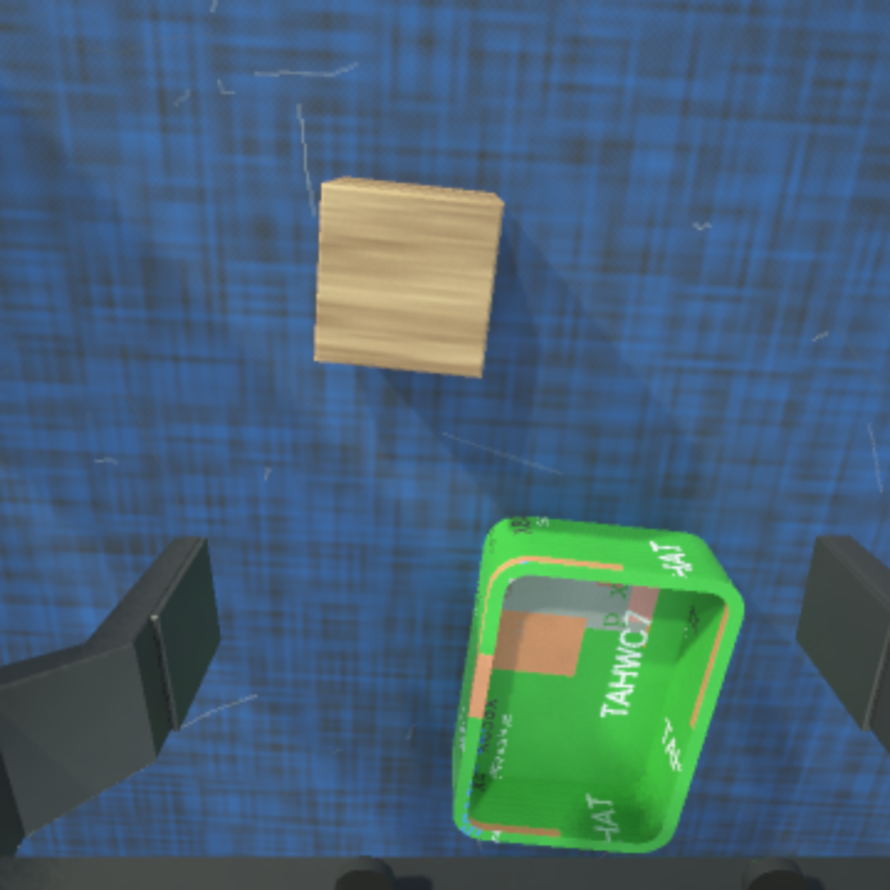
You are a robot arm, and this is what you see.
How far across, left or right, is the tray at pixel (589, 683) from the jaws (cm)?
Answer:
My estimate is 3.5cm to the right.
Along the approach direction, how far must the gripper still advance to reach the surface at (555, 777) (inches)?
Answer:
Something like 3.3in.
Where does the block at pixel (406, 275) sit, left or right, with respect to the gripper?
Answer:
My answer: left.
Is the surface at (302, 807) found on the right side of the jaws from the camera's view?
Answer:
nope
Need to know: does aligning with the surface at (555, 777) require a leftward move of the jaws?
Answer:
nope
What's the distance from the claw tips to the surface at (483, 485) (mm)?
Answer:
The fingertips are 88mm from the surface at (483, 485).
